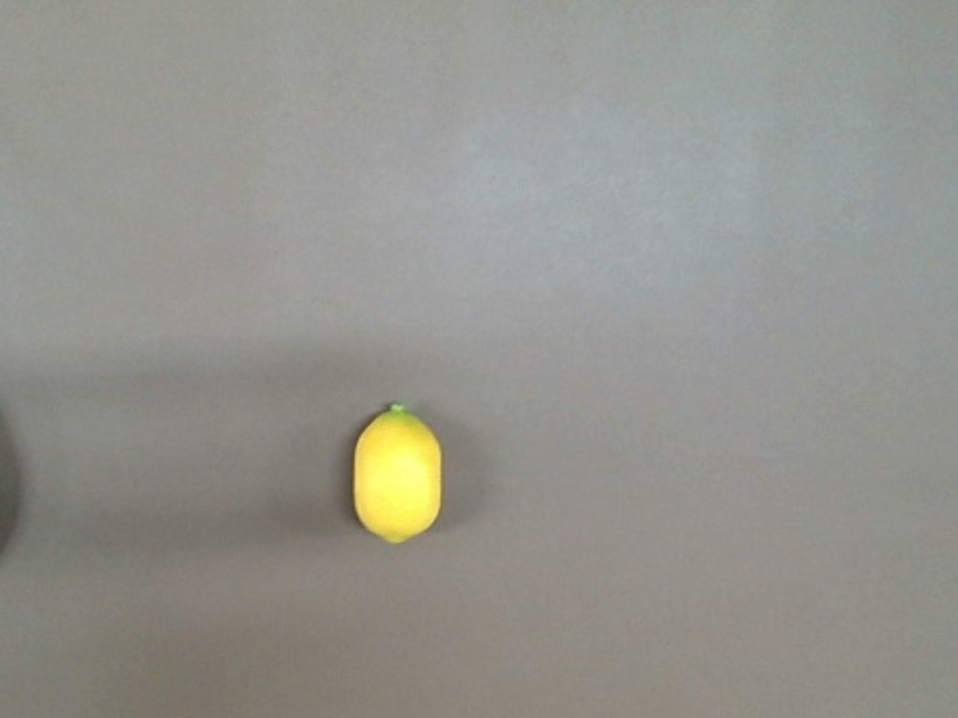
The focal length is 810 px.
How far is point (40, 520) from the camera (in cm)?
58.8
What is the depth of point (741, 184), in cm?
53.3
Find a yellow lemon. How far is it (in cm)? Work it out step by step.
Location: (395, 479)
Edge pixels: (397, 405), (397, 541)
Size in the image = 541 - 405 = 136 px
True size ≈ 9.1 cm
Depth = focal length * true size / size in the image = 810 * 9.1 / 136 = 54.2 cm
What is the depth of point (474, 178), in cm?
53.3
